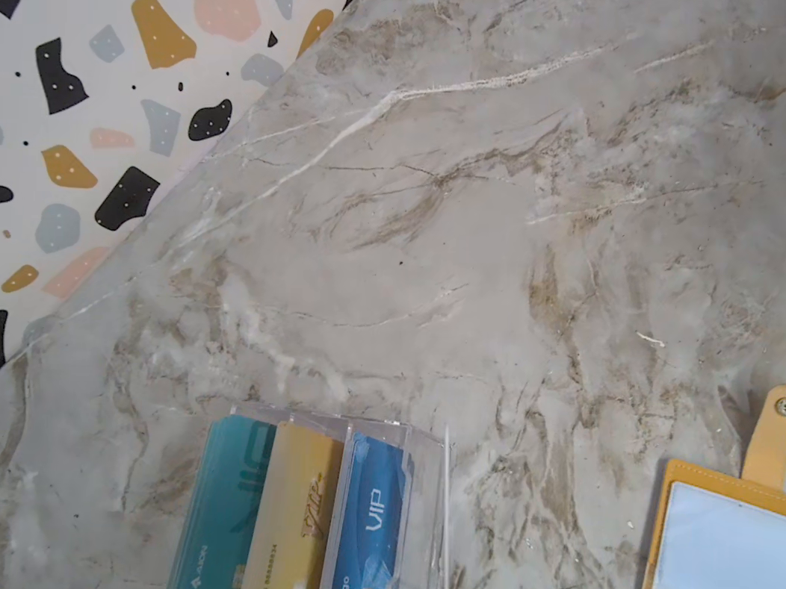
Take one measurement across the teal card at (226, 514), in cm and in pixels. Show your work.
True size ≈ 3.3 cm
Edges: (189, 507), (255, 521)
Size in pixels = √((255 - 189)² + (521 - 507)²) = 67 px
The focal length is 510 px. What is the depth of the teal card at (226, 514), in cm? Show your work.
Depth = focal length × true size / size in pixels = 510 × 3.3 / 67 = 25.1 cm
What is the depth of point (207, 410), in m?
0.356
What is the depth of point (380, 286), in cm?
37.2
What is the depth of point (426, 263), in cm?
37.3
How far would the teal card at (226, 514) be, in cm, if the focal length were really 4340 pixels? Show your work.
Depth = focal length × true size / size in pixels = 4340 × 3.3 / 67 = 213.8 cm
